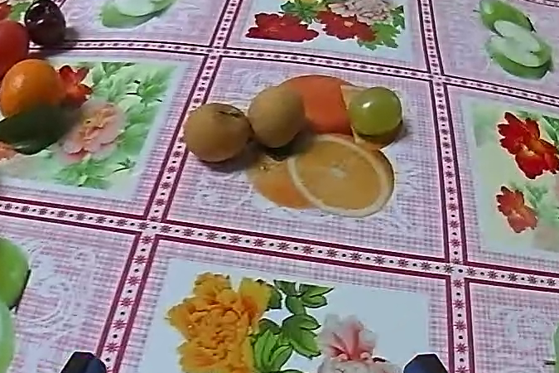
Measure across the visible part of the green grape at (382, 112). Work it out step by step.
Real size ≈ 2.4 cm
Opposite edges: (349, 112), (402, 112)
Apparent size = 402 − 349 = 53 px
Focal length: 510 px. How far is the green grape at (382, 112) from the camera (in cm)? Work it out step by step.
Depth = focal length × real size / apparent size = 510 × 2.4 / 53 = 23.1 cm
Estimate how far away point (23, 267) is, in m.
0.190
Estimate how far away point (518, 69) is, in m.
0.267
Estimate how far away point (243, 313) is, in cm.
17.9
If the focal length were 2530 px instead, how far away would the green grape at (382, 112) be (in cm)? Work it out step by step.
Depth = focal length × real size / apparent size = 2530 × 2.4 / 53 = 114.6 cm
